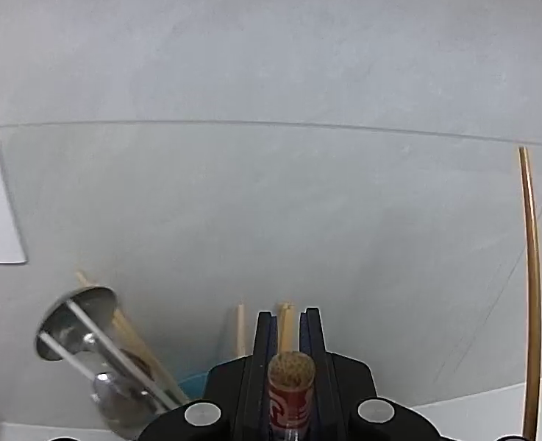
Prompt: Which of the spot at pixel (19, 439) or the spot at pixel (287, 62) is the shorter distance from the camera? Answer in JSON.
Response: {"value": "spot at pixel (287, 62)"}

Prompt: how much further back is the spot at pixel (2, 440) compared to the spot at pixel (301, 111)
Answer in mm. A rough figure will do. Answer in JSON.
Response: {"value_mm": 141}

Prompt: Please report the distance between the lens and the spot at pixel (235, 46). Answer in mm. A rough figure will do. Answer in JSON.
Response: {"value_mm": 218}

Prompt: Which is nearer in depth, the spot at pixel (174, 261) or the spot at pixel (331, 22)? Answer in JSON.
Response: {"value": "spot at pixel (331, 22)"}

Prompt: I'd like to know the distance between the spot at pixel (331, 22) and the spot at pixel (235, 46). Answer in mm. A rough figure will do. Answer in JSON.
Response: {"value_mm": 50}

